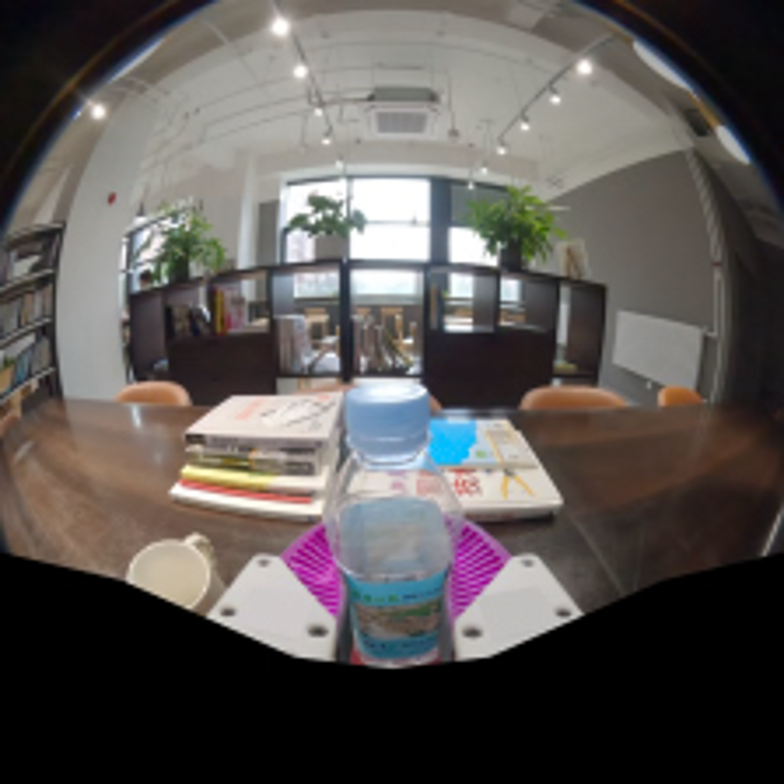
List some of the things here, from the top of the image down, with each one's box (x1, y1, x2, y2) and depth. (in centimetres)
- green potted plant: [466, 186, 567, 270]; 140.7 cm
- green potted plant: [287, 192, 368, 259]; 152.9 cm
- green potted plant: [136, 203, 228, 284]; 132.3 cm
- dark wooden bookshelf: [130, 259, 606, 406]; 148.9 cm
- orange chair: [116, 382, 192, 406]; 75.7 cm
- orange chair: [518, 385, 626, 410]; 77.2 cm
- book: [186, 392, 343, 448]; 46.2 cm
- book: [430, 420, 539, 469]; 48.3 cm
- book: [182, 448, 340, 497]; 36.8 cm
- book: [444, 466, 564, 522]; 36.5 cm
- book: [168, 483, 322, 522]; 34.1 cm
- white mug: [126, 536, 224, 616]; 16.2 cm

